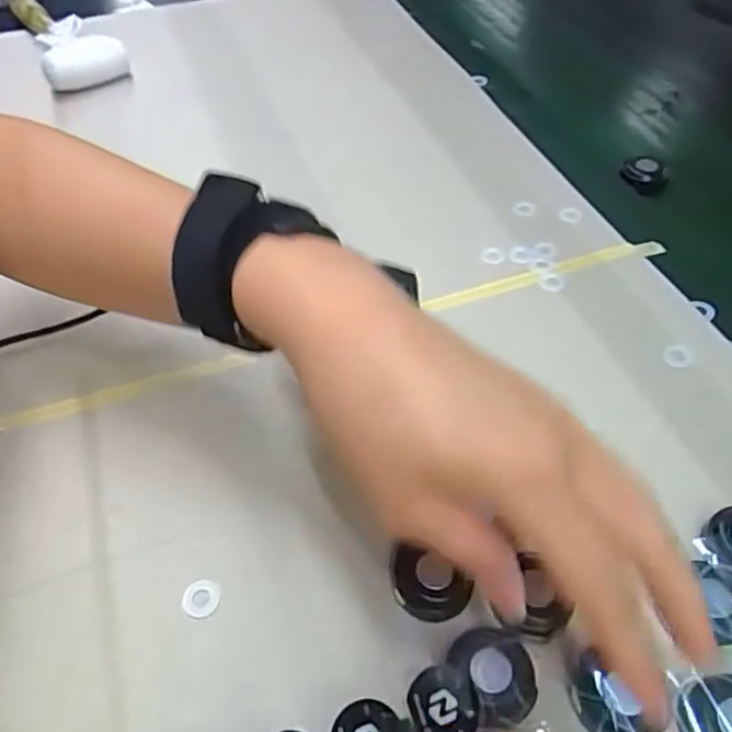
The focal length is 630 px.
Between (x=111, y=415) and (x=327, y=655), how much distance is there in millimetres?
152

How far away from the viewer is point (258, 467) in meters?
0.281

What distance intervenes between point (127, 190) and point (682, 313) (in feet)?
0.884

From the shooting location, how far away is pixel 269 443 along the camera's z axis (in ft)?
0.945

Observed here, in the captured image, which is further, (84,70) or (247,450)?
(84,70)

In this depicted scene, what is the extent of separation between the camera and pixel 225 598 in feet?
0.794

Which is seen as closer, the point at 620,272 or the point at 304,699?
the point at 304,699

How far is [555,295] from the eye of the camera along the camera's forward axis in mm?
342

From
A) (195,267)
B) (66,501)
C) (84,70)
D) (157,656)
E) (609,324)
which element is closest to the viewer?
(195,267)

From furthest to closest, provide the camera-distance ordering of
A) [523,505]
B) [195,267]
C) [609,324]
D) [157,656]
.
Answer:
[609,324] > [157,656] > [195,267] > [523,505]

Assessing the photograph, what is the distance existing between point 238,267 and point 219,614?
0.132m

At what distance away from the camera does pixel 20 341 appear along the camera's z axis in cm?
32.1

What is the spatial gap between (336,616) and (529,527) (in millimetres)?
110

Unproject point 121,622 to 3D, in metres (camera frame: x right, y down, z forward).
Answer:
(-0.090, 0.094, 0.233)

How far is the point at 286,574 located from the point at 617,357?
0.187 meters

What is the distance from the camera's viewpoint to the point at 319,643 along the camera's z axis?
231mm

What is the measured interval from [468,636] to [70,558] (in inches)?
6.06

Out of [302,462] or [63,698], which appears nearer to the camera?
[63,698]

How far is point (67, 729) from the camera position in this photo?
20.7 centimetres

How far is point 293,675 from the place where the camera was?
0.738ft

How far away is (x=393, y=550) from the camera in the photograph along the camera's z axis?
0.249 meters

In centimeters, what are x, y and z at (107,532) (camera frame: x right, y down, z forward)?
(-10.4, 6.7, 25.7)

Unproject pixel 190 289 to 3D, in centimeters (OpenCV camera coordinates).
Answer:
(-5.6, -2.4, 20.3)
